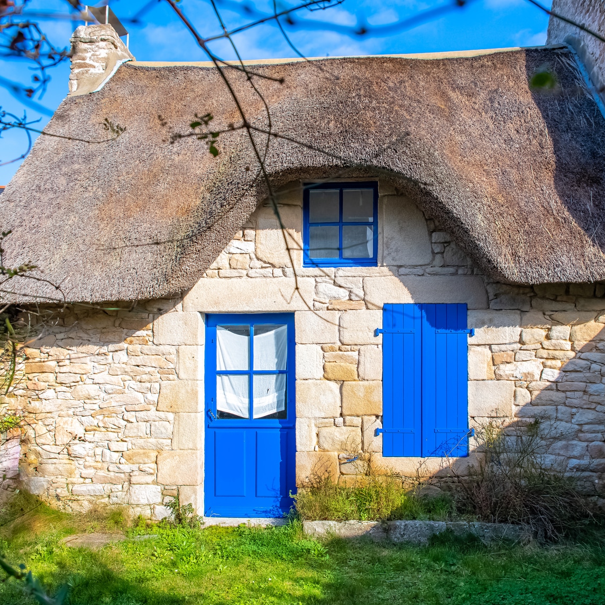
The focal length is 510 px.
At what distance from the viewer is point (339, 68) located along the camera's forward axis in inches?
218

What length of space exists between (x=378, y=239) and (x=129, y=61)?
4656 millimetres

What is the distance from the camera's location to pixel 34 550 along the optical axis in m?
4.23

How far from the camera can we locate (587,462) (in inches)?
177

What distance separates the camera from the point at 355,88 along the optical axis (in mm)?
5098

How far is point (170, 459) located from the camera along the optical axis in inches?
191

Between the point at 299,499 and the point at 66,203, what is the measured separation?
3726 mm

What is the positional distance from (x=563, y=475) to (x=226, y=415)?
3104 millimetres

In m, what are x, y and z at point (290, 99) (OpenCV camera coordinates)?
(-0.12, -2.00, 5.02)

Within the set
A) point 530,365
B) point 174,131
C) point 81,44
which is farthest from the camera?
point 81,44

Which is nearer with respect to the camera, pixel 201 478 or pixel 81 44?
pixel 201 478

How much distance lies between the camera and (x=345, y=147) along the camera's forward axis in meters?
4.47

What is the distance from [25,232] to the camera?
16.8ft

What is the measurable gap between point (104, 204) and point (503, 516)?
182 inches

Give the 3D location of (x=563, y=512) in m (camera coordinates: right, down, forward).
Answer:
(2.12, 1.70, 4.17)

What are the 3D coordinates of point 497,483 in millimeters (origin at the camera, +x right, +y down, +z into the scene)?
(1664, 1536, 4376)

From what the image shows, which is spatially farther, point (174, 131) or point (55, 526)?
point (174, 131)

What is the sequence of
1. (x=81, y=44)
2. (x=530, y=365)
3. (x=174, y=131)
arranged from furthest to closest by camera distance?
(x=81, y=44), (x=174, y=131), (x=530, y=365)

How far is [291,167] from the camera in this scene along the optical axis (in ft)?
14.5

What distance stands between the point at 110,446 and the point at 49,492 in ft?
2.41

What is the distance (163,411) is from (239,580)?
171cm

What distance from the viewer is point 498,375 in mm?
4646
